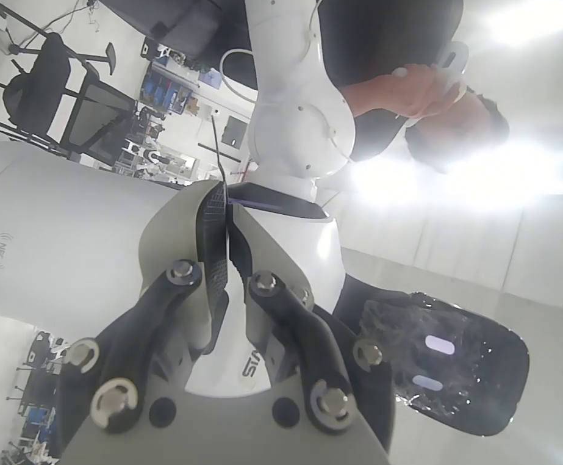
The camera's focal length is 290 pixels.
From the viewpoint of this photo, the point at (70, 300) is 0.9 ft away.
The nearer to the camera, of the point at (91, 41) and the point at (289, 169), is the point at (289, 169).
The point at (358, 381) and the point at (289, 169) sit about 1.1 ft from each other.
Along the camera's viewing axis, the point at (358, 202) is 18.2 ft out.
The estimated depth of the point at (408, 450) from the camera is 11.9 ft.
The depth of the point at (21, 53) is 3.9 ft.
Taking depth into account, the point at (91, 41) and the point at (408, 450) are 17.8 ft apart.
